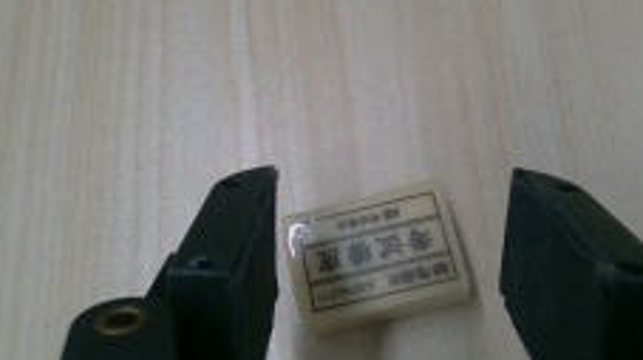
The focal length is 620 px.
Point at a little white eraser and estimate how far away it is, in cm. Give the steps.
Pixel: (375, 259)
Endpoints: (293, 278), (458, 239)
Size in pixels = √((458 - 293)² + (278 - 239)²) = 170 px
True size ≈ 3.2 cm
Depth = focal length × true size / size in pixels = 620 × 3.2 / 170 = 11.7 cm
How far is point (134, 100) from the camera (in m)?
0.151
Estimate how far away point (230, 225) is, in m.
0.081
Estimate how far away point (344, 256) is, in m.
0.117
